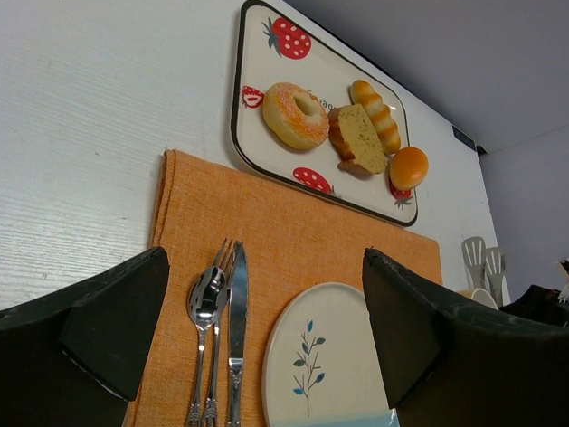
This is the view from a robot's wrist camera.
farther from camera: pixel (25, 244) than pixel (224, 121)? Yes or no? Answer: No.
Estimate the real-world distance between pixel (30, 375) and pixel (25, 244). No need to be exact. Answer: About 230 mm.
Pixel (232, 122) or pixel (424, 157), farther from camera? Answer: Pixel (424, 157).
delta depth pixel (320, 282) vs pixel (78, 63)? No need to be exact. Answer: About 104 mm.
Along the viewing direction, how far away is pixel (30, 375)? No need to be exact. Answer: About 66 mm.
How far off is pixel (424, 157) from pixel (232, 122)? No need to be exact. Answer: About 336 mm.
